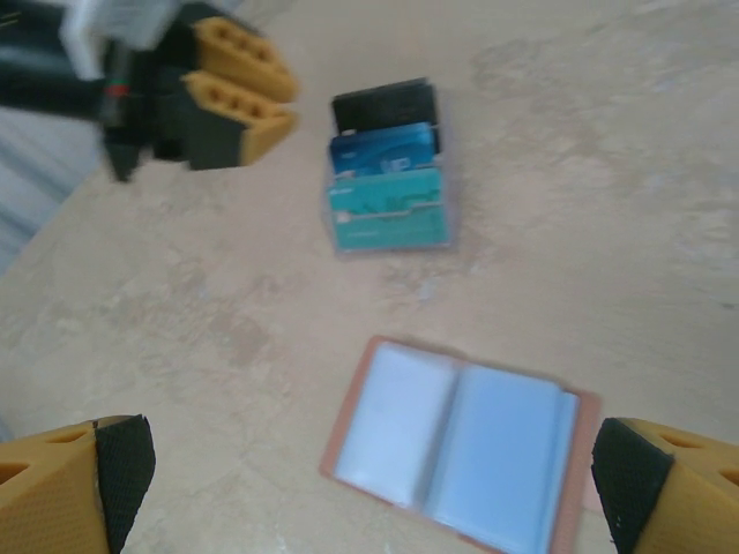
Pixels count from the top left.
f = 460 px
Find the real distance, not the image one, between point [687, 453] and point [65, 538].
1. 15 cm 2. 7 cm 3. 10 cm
3.

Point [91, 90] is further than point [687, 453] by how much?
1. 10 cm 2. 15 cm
2.

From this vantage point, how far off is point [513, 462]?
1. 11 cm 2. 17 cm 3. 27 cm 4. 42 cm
3.

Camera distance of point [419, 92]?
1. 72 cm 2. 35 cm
2.

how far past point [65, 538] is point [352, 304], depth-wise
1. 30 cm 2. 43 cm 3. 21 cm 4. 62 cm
1.

